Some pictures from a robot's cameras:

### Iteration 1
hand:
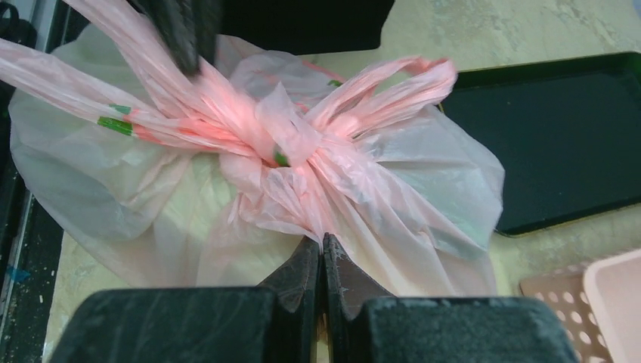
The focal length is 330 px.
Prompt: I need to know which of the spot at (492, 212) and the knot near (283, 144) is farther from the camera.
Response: the spot at (492, 212)


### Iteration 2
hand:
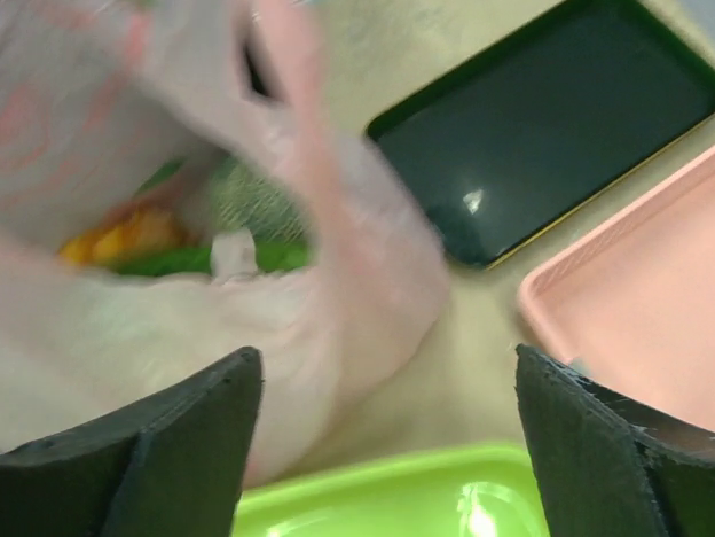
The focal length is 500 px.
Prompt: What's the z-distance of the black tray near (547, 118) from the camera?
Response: 18.2 inches

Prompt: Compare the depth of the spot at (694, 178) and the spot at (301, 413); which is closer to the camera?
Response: the spot at (301, 413)

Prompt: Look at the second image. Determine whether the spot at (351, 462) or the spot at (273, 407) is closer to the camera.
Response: the spot at (273, 407)


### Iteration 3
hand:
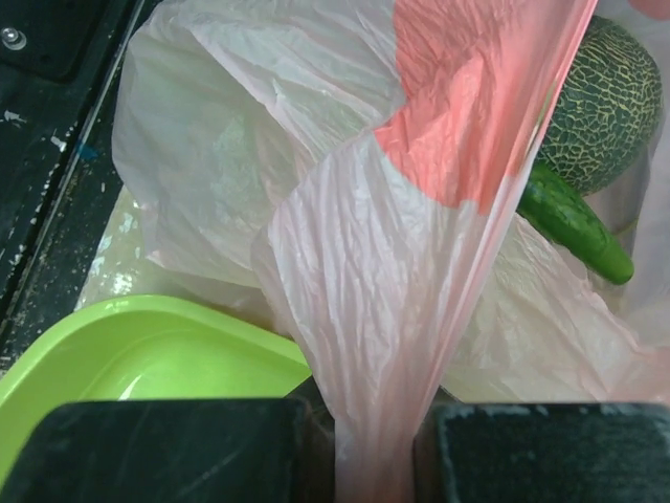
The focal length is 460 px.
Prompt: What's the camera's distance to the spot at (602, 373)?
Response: 7.7 inches

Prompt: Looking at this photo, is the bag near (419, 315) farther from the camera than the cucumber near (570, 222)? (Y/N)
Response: N

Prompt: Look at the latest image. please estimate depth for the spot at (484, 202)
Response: 3.7 inches


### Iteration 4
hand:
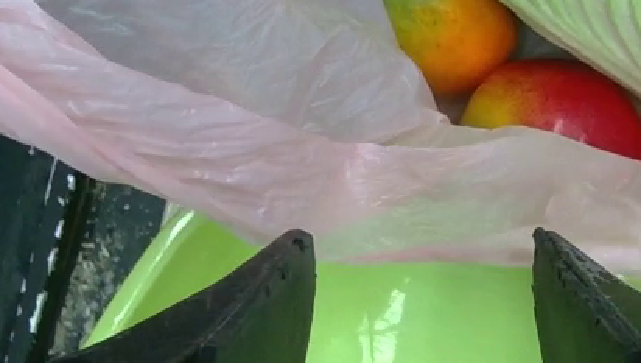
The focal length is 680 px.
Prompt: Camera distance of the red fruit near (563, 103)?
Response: 9.2 inches

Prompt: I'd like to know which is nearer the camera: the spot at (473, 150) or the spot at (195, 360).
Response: the spot at (195, 360)

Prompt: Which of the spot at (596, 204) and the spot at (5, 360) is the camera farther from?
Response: the spot at (5, 360)

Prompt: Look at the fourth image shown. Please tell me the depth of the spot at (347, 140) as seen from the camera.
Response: 7.0 inches

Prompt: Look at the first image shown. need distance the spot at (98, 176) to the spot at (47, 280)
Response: 6.8 inches

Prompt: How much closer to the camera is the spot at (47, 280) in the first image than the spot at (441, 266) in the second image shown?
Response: 6.9 inches

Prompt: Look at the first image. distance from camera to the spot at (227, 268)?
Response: 6.0 inches

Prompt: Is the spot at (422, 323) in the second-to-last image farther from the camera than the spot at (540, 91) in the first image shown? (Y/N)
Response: N

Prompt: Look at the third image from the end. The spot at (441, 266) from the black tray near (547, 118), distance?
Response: 7.1 inches

